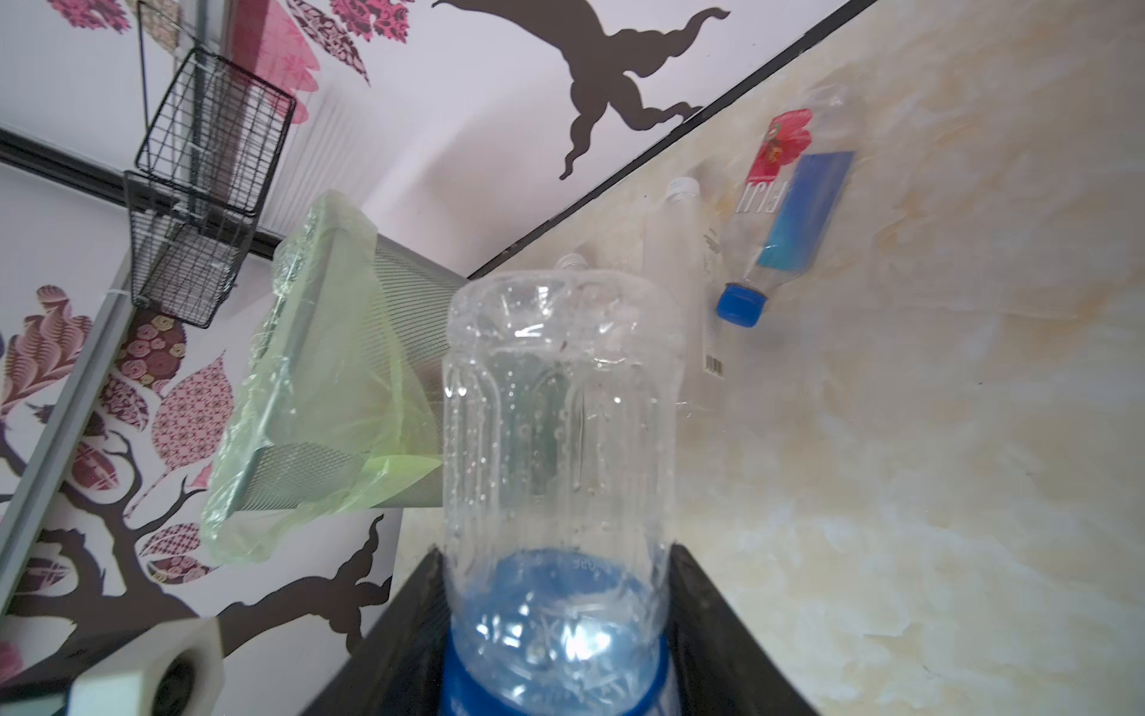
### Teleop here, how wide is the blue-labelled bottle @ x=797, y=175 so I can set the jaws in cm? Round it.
Something like 7 cm.

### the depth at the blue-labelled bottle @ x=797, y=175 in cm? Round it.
Maybe 28 cm.

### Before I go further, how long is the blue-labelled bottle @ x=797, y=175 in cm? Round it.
That's around 21 cm.

